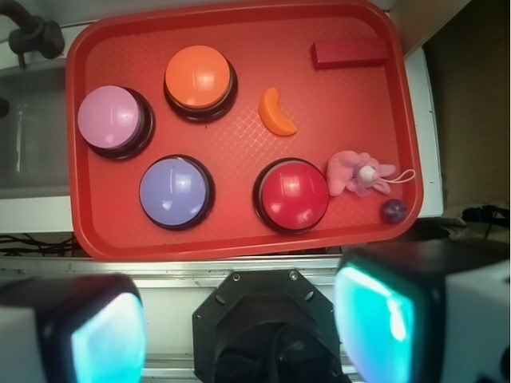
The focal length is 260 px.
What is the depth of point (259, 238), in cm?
30.7
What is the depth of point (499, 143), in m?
0.240
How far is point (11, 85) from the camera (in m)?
0.331
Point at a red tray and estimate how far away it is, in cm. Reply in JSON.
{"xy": [239, 239], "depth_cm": 30.7}
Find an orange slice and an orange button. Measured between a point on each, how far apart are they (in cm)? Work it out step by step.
Orange slice: pixel (278, 113), depth ≈ 30.6 cm
Orange button: pixel (198, 76), depth ≈ 28.2 cm
Gap across the image ≈ 9.5 cm
Depth gap = 30.6 − 28.2 = 2.4 cm
Total distance = √(gap across the image² + depth gap²) = √(9.5² + 2.4²) = 9.8 cm
